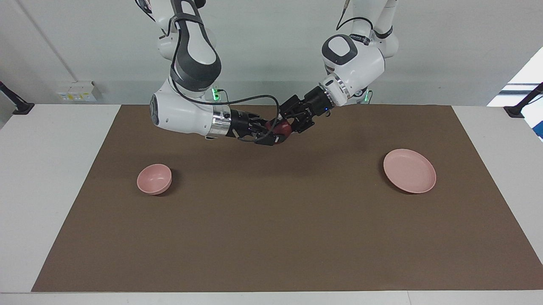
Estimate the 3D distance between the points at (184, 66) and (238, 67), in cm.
134.2
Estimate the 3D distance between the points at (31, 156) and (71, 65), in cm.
101.9
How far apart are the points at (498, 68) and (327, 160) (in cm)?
170.8
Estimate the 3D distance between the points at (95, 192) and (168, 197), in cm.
27.6
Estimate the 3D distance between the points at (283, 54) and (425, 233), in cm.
135.3
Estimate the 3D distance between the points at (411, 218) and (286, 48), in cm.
126.9
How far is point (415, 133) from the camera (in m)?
1.145
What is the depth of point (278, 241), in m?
0.864
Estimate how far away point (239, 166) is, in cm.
103.7
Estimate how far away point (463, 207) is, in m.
0.945
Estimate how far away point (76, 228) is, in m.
0.878
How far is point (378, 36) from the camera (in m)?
1.087
